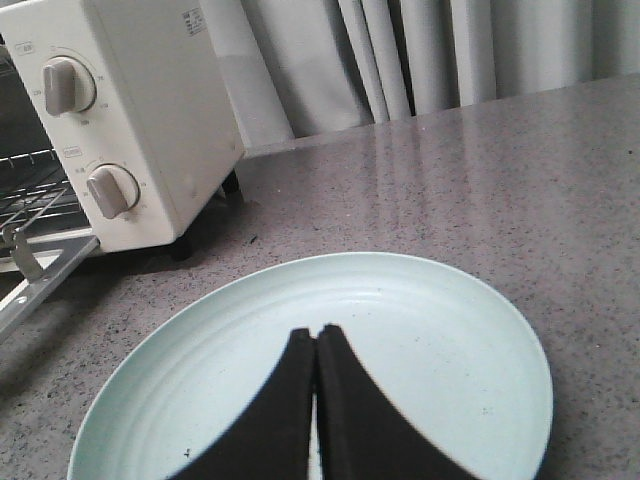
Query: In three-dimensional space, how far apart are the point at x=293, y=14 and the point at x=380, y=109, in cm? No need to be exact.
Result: 17 cm
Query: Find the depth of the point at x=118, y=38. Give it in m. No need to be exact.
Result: 0.34 m
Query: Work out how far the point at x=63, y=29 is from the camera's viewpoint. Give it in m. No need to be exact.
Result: 0.32 m
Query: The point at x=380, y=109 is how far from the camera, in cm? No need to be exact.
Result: 66 cm
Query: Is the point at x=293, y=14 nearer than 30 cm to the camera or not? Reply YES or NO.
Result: NO
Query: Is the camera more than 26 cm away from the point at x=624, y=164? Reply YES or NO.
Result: YES
